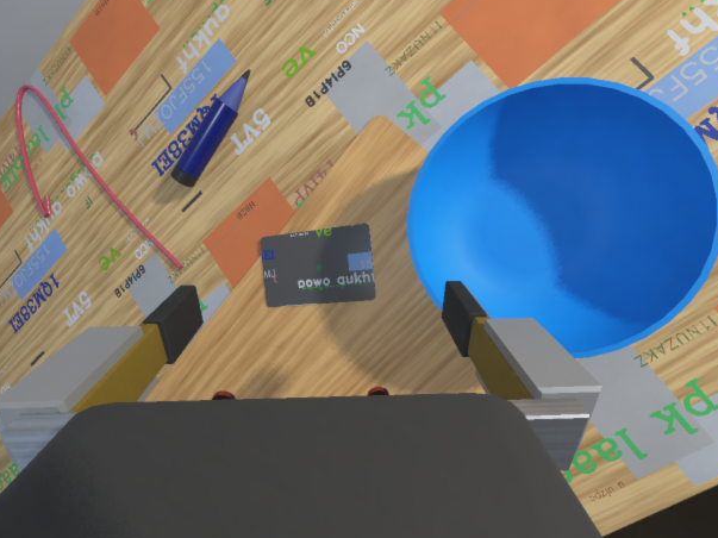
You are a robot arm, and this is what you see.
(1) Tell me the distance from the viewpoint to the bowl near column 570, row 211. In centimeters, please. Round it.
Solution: Roughly 19 centimeters.
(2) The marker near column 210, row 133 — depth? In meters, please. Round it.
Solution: Roughly 0.24 meters.
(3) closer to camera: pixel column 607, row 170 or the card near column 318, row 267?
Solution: Pixel column 607, row 170.
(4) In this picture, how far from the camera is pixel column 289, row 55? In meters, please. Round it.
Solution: Roughly 0.24 meters.
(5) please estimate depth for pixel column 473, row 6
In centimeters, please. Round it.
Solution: Roughly 21 centimeters.
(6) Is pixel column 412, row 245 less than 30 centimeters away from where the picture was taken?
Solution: Yes.
